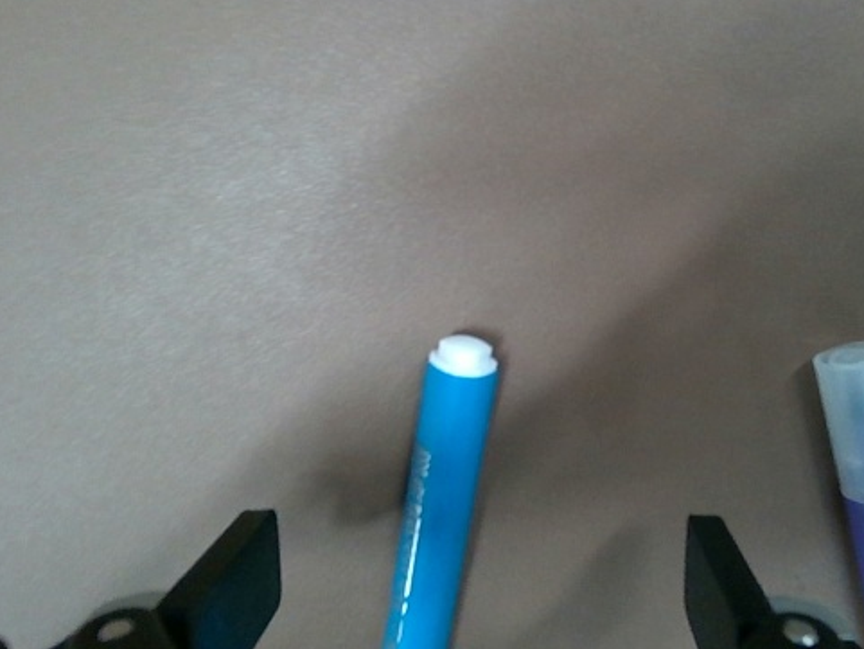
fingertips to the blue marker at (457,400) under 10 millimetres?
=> No
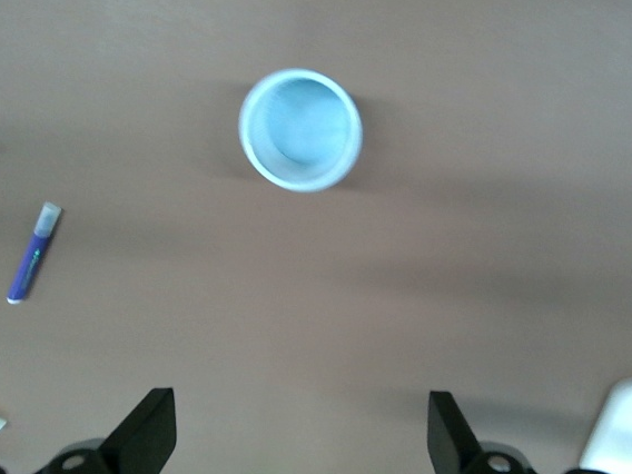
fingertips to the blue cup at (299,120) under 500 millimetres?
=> Yes
